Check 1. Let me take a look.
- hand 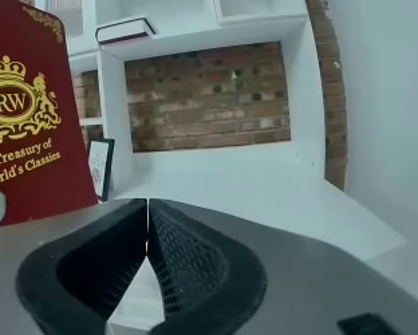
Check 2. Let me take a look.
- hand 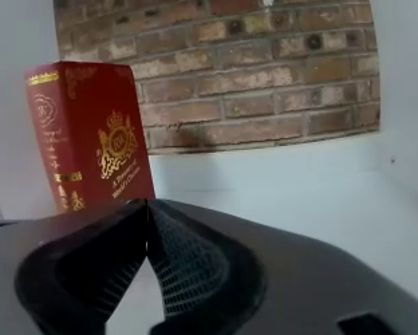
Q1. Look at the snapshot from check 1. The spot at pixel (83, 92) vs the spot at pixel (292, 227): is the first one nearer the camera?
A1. Nope.

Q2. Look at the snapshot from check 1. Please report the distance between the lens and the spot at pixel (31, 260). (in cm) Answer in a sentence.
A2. From the lens, the spot at pixel (31, 260) is about 4.8 cm away.

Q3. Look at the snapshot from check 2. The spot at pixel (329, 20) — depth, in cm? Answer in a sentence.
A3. From where the picture was taken, the spot at pixel (329, 20) is about 37.2 cm away.

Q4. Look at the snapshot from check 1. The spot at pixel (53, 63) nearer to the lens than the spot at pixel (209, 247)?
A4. Nope.

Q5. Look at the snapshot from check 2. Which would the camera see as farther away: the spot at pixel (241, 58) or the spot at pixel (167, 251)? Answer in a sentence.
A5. Comparing how far the spot at pixel (241, 58) and the spot at pixel (167, 251) are from the camera, the farther is the spot at pixel (241, 58).

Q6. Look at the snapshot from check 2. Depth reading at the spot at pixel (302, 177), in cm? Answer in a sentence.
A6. Relative to the camera, the spot at pixel (302, 177) sits at a depth of 44.1 cm.

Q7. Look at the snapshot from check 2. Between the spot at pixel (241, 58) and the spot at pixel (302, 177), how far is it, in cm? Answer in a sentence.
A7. The 3D distance between the spot at pixel (302, 177) and the spot at pixel (241, 58) comes to 28.1 cm.

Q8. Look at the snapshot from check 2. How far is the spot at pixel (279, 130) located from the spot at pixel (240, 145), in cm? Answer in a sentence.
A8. The vector from the spot at pixel (279, 130) to the spot at pixel (240, 145) has a length of 9.6 cm.

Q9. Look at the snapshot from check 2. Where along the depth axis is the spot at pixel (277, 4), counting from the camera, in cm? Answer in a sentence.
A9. The camera is separated from the spot at pixel (277, 4) by 35.7 cm.

